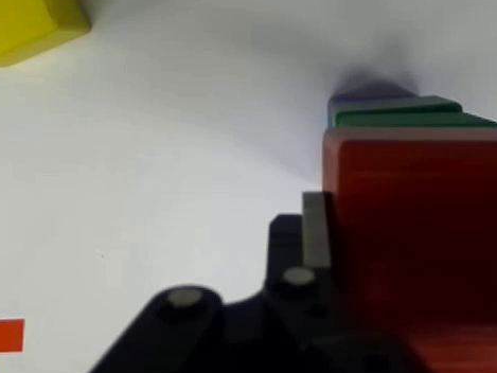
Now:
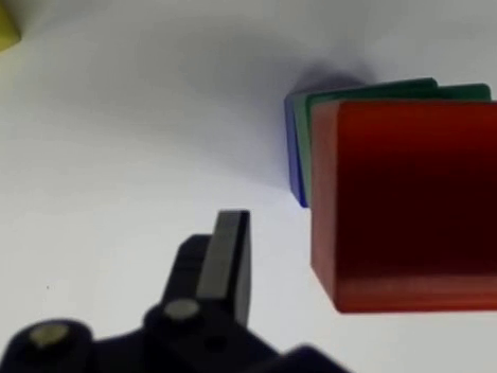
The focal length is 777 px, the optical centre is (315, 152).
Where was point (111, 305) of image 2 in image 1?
[158, 277]
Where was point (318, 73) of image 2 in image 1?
[362, 78]
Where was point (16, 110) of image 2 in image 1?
[83, 94]
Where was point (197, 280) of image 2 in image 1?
on the gripper
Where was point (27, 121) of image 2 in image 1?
[92, 105]
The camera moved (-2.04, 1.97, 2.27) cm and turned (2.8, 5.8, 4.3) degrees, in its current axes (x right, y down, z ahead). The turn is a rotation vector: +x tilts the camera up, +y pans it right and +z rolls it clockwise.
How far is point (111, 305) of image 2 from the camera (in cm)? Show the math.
In image 1: (158, 277)
Lens distortion: small
Corrected for the turn = (158, 277) rotated by (-2.8, -5.8, -4.3) degrees = (84, 335)
Shift in y = 335 - 305 = 30 px
Pixels from centre = 335 - 152 = 183 px
Depth = (focal length × move down - pixels from centre × move ahead) / shift = (777 × 1.97 - 183 × 2.27) / 30 = (1530.69 - 415.41) / 30 = 1115.28 / 30 = 37.2 cm
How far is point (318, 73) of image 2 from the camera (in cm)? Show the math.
In image 1: (362, 78)
Lens distortion: small
Corrected for the turn = (362, 78) rotated by (-2.8, -5.8, -4.3) degrees = (279, 116)
Shift in y = 116 - 73 = 43 px
Pixels from centre = 116 - 152 = -36 px
Depth = (focal length × move down - pixels from centre × move ahead) / shift = (777 × 1.97 - (-36) × 2.27) / 43 = (1530.69 - (-81.72)) / 43 = 1612.41 / 43 = 37.5 cm
